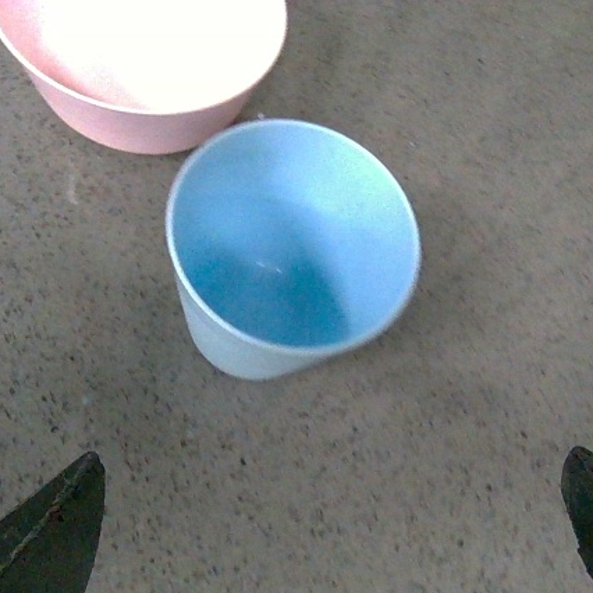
Q: wrist cam says up or down from the gripper's centerline for the pink bowl at (135, 63)?
A: In the gripper's camera frame, the direction toward the pink bowl at (135, 63) is up.
Q: The pink bowl at (135, 63): how far in front of the fingers, along the direction the hand points?
A: The remaining forward travel before the fingers are even with the pink bowl at (135, 63) is 21.8 centimetres.
Q: How far is the pink bowl at (135, 63) displaced sideways from the gripper fingers?
A: Centering the tool tip on the pink bowl at (135, 63) calls for a sideways translation of 8.0 centimetres to the left.
